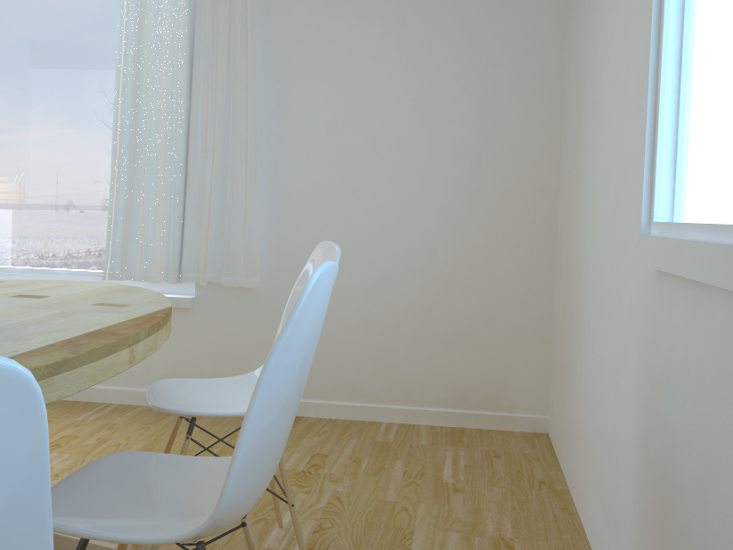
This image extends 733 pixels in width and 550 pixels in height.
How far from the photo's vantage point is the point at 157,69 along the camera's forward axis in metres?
3.68

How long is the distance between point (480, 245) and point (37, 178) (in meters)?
2.24

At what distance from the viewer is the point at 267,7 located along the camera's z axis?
12.1ft

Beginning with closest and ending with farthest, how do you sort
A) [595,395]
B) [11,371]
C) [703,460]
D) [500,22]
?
1. [11,371]
2. [703,460]
3. [595,395]
4. [500,22]

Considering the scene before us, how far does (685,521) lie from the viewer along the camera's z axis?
1.45m

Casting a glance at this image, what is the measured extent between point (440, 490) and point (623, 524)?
98 centimetres

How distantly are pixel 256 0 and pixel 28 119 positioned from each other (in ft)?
4.39

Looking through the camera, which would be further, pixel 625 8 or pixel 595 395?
pixel 595 395

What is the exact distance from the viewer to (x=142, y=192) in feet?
12.2

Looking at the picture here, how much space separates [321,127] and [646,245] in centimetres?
231

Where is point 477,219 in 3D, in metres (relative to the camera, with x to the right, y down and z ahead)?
(0.51, -0.26, 3.63)

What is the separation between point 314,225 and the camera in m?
3.73

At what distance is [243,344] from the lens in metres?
3.82

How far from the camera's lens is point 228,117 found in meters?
3.67

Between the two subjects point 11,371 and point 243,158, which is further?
point 243,158

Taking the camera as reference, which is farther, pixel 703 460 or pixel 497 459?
pixel 497 459

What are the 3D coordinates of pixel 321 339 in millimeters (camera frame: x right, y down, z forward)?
(-212, 304, 3767)

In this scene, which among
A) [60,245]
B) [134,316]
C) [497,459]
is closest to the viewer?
[134,316]

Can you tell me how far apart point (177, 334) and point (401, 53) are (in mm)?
1717

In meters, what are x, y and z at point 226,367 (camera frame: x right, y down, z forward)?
(-0.68, 0.45, 3.84)

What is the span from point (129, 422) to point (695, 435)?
2.76 meters

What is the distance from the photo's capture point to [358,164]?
3680 mm

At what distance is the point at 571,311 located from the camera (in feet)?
9.97
